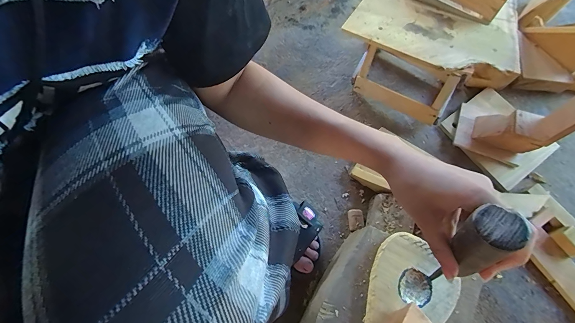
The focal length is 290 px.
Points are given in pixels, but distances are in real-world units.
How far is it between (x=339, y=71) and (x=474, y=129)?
1.188 ft

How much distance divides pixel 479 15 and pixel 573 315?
0.643 meters

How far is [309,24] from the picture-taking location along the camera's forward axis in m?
0.839

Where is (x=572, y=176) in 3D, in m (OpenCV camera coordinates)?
(0.687, 0.036, 0.690)

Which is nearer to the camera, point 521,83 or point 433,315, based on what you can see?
point 433,315

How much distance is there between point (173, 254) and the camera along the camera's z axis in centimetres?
13.4

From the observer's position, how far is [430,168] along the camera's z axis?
0.871 feet

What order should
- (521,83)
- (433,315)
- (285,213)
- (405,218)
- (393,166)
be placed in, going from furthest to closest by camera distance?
(521,83), (405,218), (433,315), (393,166), (285,213)

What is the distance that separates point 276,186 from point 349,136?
9.4 cm

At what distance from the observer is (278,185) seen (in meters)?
0.280

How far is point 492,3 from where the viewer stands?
0.596 meters

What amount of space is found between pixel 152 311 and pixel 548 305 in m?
0.773

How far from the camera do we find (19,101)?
0.598 ft

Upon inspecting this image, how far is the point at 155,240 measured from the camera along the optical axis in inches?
5.24

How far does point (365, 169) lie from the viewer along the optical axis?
2.071 ft

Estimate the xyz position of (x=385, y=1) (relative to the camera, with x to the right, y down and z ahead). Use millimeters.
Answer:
(221, -361, 646)

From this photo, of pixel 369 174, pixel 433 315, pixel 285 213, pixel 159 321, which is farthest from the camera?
pixel 369 174

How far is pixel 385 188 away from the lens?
23.58 inches

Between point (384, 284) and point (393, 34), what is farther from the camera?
point (393, 34)

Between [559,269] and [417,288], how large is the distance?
0.408 m

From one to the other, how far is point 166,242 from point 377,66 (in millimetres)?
770

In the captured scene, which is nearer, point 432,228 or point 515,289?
point 432,228

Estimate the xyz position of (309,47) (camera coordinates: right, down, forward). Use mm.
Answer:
(62, -323, 807)
